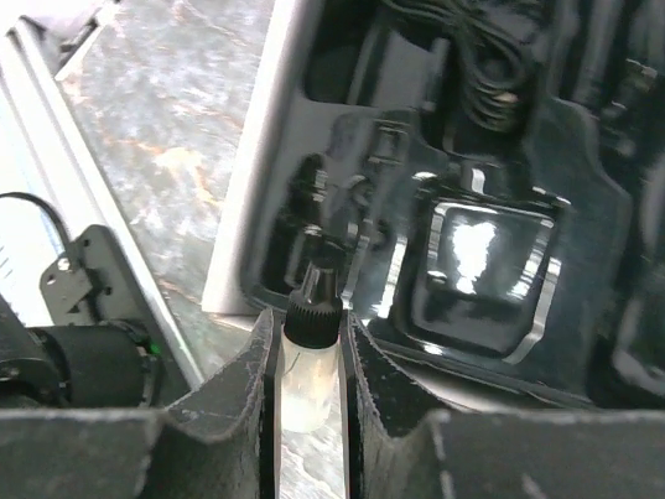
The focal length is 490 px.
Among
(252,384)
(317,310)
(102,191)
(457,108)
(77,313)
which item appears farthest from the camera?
(102,191)

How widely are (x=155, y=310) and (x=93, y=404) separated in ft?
0.254

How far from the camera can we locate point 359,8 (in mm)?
237

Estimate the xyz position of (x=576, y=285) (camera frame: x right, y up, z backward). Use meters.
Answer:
(0.085, -0.013, -0.170)

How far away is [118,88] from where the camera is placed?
13.44 inches

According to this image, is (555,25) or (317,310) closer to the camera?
(317,310)

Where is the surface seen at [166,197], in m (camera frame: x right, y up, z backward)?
(-0.107, 0.033, -0.311)

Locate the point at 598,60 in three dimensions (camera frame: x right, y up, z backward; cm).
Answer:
(9.6, 6.9, -17.7)

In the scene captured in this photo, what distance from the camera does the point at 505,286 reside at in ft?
0.600

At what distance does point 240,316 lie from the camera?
0.216 metres

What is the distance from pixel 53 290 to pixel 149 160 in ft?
0.363

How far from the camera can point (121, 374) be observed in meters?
0.252

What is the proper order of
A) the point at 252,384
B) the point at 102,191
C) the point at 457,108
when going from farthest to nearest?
1. the point at 102,191
2. the point at 457,108
3. the point at 252,384

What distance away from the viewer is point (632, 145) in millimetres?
172

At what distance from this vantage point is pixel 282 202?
0.215 meters

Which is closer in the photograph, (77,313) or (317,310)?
(317,310)

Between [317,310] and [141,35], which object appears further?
[141,35]

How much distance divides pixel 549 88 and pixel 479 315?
8.8cm

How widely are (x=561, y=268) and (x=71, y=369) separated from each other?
0.220 meters

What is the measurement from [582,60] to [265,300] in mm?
156

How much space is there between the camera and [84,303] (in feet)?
1.007

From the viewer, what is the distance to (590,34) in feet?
0.587
